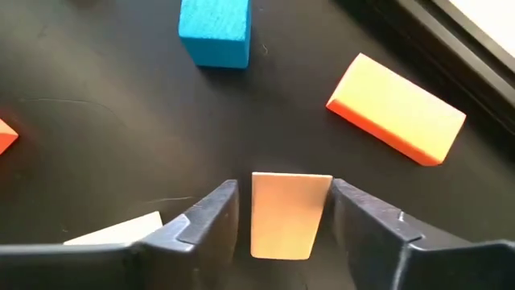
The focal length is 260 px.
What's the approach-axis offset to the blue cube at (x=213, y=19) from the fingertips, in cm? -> 2.3
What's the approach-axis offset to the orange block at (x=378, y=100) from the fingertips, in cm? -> 2.5
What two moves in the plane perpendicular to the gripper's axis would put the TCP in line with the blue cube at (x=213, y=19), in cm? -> 3.1 left / 6.7 up
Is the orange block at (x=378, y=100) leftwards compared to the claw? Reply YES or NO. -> NO.
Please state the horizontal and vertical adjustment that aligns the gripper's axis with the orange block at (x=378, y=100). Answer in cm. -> 4.3 right / 3.3 up
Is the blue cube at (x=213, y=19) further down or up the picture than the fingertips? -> Up.
